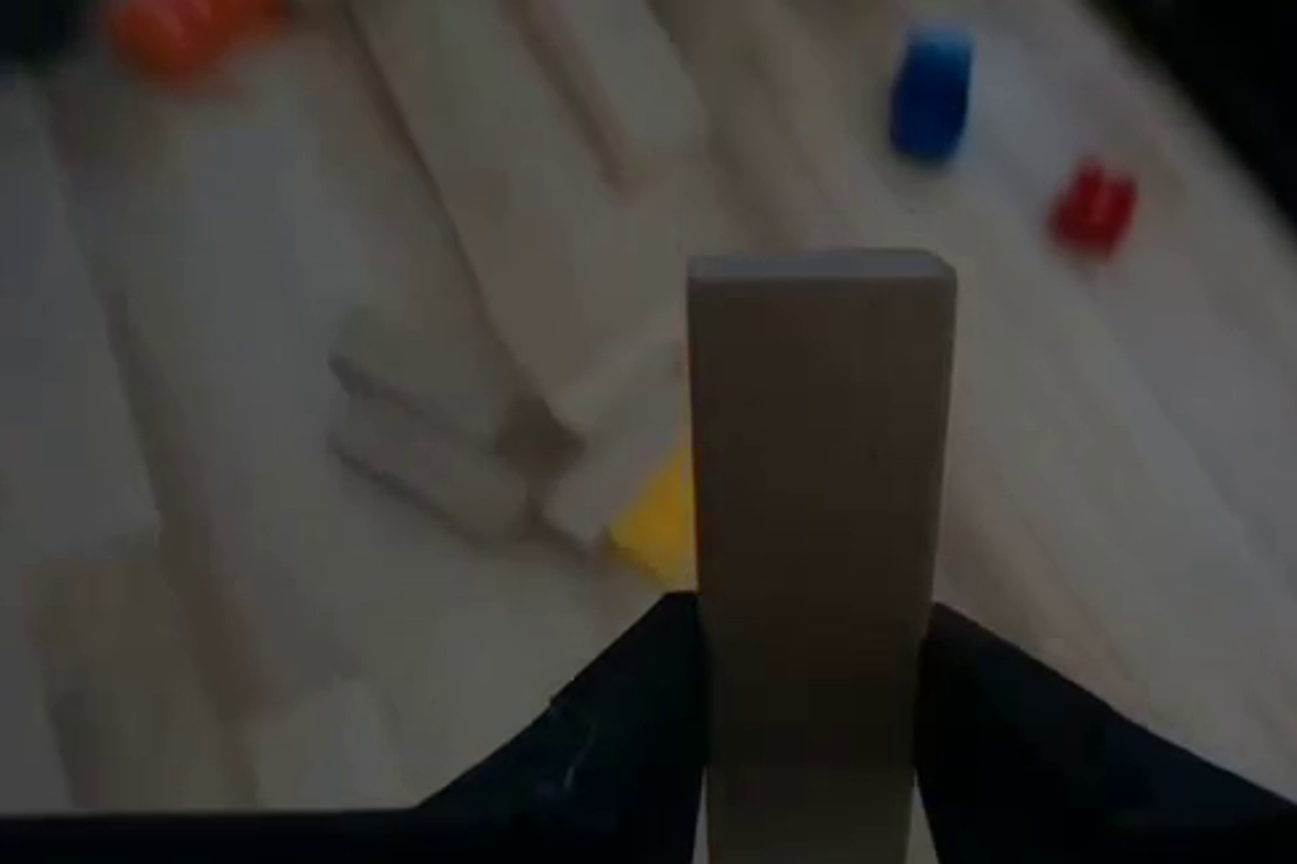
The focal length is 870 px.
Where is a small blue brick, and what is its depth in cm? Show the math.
Position in the image: (931, 83)
Opposite edges: (893, 90), (969, 98)
Apparent size = sqrt((969 - 893)^2 + (98 - 90)^2) = 76 px
Real size: about 3.6 cm
Distance = focal length * real size / apparent size = 870 * 3.6 / 76 = 41.2 cm
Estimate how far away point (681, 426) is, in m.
0.33
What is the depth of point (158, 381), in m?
0.33
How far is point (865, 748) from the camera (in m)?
0.10
